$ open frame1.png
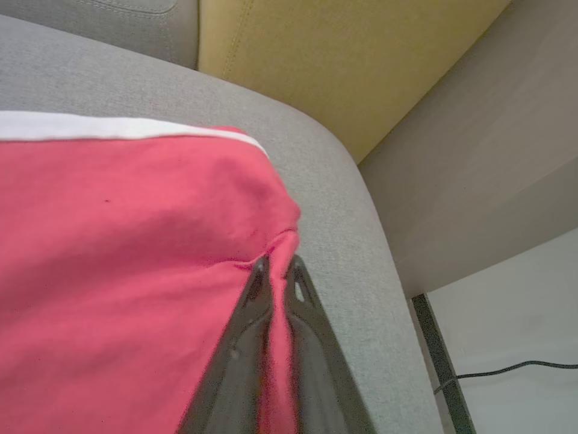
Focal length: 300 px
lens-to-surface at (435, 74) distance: 41 cm.
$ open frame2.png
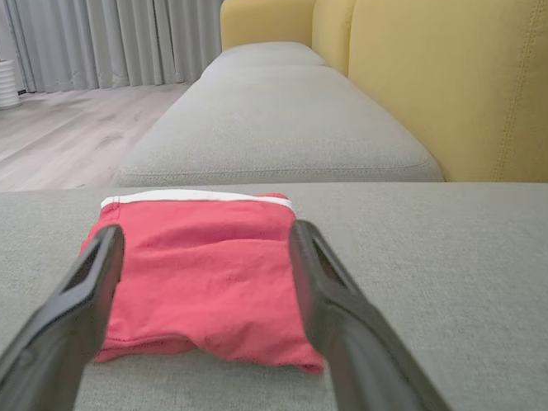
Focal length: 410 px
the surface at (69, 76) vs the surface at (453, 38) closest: The surface at (453, 38).
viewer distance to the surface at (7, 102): 300 cm.
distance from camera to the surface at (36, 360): 6 cm.
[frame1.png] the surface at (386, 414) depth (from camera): 17 cm.
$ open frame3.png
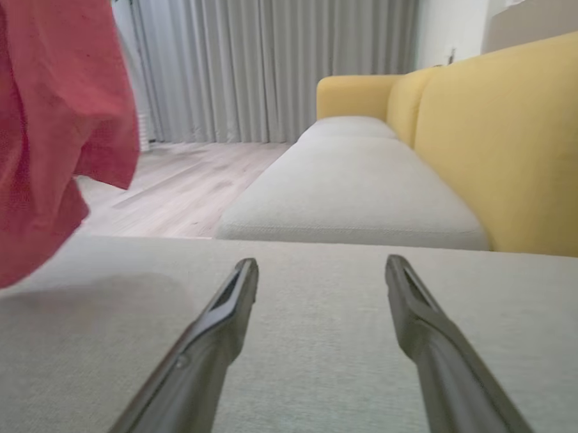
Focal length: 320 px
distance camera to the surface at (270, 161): 285 cm.
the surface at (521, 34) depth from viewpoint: 115 cm.
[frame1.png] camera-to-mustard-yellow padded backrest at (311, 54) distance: 36 cm.
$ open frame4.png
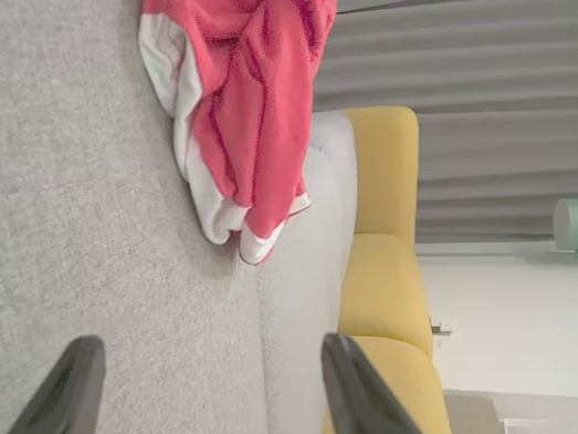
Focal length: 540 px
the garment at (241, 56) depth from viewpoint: 22 cm.
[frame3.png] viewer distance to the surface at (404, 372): 22 cm.
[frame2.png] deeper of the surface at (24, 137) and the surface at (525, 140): The surface at (24, 137).
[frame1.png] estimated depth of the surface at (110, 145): 16 cm.
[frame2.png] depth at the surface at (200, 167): 67 cm.
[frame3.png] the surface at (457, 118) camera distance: 90 cm.
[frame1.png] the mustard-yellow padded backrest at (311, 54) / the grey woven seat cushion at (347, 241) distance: 24 cm.
